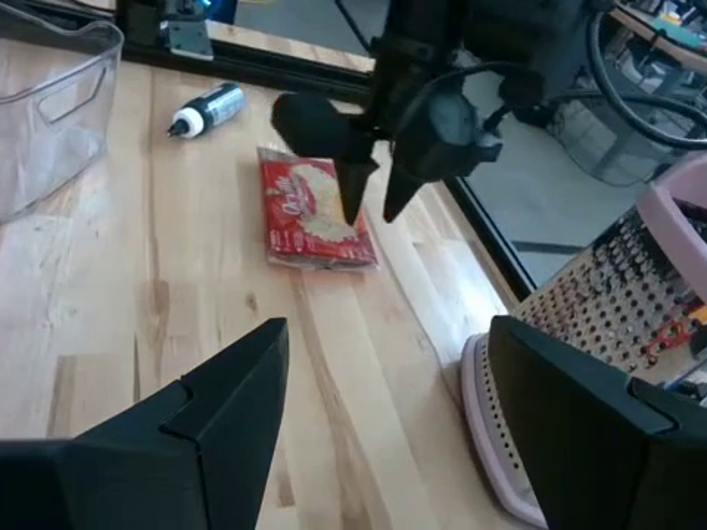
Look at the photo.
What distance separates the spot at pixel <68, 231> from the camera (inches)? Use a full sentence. Relative to the camera, the spot at pixel <68, 231> sits at a depth of 14.3 inches.
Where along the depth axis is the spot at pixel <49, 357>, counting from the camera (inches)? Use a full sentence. The range from the camera to the spot at pixel <49, 357> is 11.5 inches.
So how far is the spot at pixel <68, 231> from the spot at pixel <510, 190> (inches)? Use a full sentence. The spot at pixel <510, 190> lies at a distance from the spot at pixel <68, 231> of about 100.2 inches.
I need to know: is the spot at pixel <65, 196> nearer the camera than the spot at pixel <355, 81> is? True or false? True.
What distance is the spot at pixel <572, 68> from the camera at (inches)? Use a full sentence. Relative to the camera, the spot at pixel <572, 68> sits at a depth of 11.4 inches.
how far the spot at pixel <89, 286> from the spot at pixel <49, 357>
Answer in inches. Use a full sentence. Measured point to point, the spot at pixel <89, 286> and the spot at pixel <49, 357> are 2.4 inches apart.
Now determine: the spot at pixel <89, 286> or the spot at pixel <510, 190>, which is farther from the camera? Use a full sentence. Between the spot at pixel <89, 286> and the spot at pixel <510, 190>, the object deeper in the scene is the spot at pixel <510, 190>.
